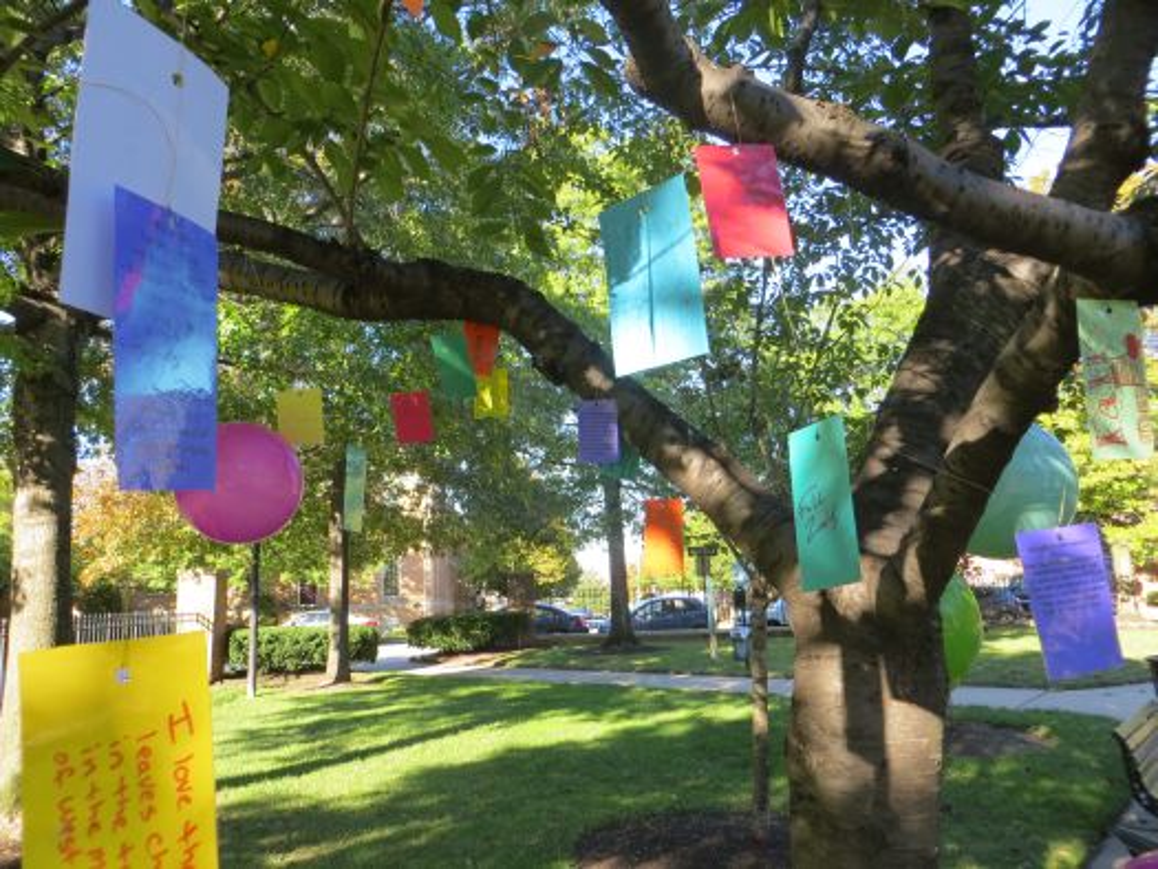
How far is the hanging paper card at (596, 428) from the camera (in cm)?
300.0
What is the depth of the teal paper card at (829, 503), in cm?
201.0
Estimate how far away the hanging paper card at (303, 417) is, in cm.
364.6
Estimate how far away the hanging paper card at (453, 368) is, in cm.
372.3
